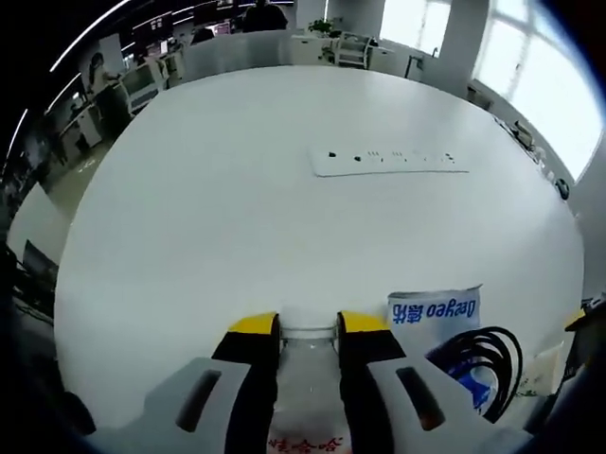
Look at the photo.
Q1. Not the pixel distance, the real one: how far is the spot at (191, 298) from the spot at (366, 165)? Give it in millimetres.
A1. Just about 241 millimetres.

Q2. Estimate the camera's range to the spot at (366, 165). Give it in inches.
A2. The spot at (366, 165) sits about 9.4 inches away.

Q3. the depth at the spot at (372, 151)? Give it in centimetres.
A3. Around 25.7 centimetres.

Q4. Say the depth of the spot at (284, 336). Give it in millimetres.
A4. Somewhere near 132 millimetres.

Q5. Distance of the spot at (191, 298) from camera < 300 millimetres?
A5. Yep

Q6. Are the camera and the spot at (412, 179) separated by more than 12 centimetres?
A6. Yep

